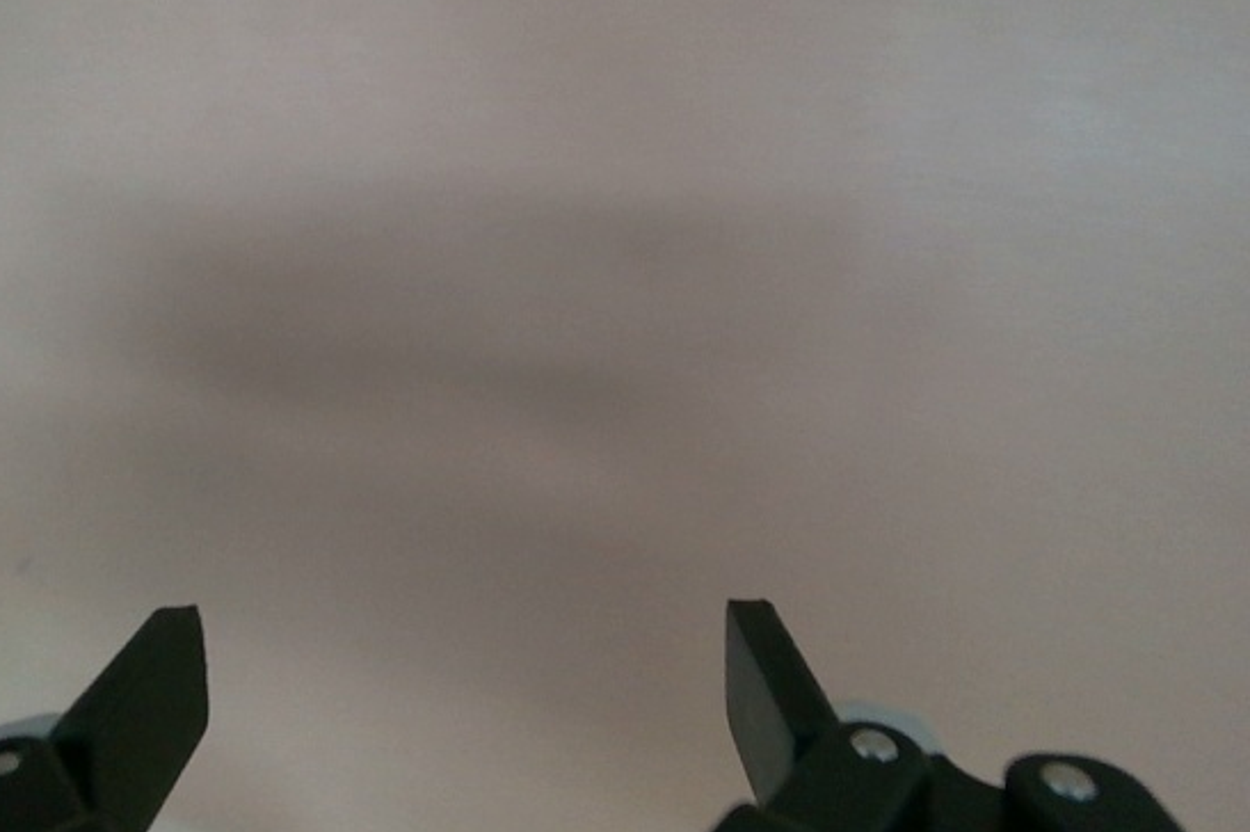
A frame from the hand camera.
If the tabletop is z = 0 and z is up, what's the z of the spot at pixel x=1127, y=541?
Its height is 0.000 m.
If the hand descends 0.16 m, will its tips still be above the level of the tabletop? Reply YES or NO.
YES.
